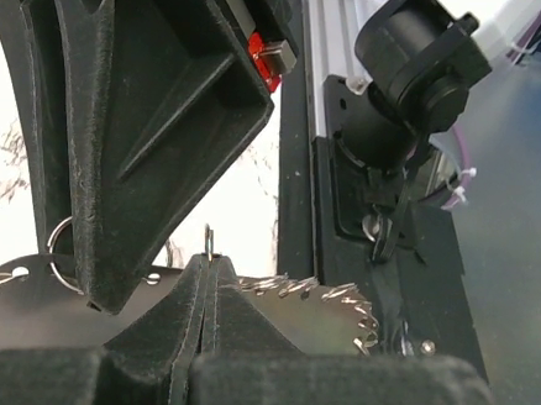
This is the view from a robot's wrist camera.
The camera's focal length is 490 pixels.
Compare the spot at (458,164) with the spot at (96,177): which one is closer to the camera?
the spot at (96,177)

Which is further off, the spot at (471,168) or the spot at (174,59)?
the spot at (471,168)

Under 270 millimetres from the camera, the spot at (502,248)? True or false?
false

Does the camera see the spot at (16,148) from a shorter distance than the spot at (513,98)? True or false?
true

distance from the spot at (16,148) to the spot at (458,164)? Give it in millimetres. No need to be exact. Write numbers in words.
four hundred two millimetres

